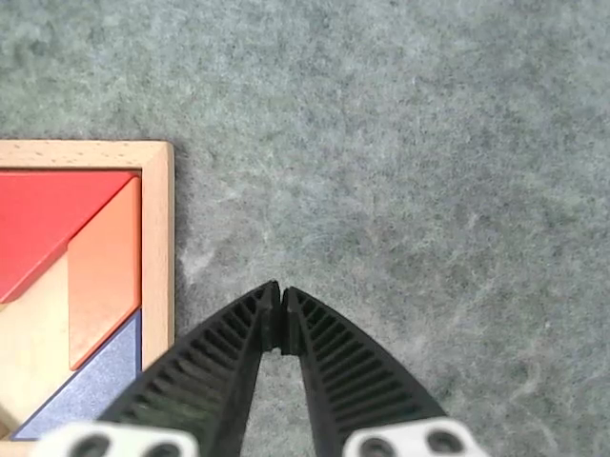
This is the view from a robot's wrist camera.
<question>What distance separates the surface at (203, 20) from the camera?</question>
<answer>The surface at (203, 20) sits about 172 mm away.</answer>
<question>I want to know how far the surface at (579, 20) is from the camera.</question>
<answer>Somewhere near 178 mm.</answer>
<question>Depth to the surface at (523, 118), please.</question>
<answer>It's 177 mm away.</answer>
<question>Estimate how far from the lens the surface at (441, 283) is.</question>
<answer>Close to 173 mm.</answer>
<question>Checking: how far is the surface at (145, 32) from my camera right now?</question>
<answer>171 mm.</answer>
<question>quick q: the surface at (347, 258) under 400 mm from the cam?</question>
<answer>yes</answer>
